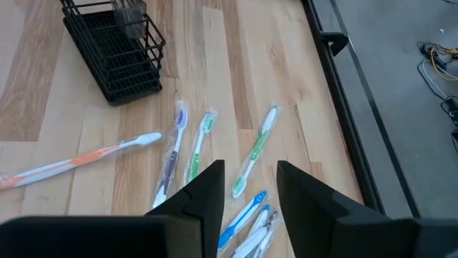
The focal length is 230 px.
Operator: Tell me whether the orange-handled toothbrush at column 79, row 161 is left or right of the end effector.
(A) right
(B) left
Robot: (B) left
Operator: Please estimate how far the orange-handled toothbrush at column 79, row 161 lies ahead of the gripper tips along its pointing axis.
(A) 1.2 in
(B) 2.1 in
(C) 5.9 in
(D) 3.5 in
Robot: (C) 5.9 in
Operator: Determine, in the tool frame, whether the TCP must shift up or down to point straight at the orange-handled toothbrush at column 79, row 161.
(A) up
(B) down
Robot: (B) down
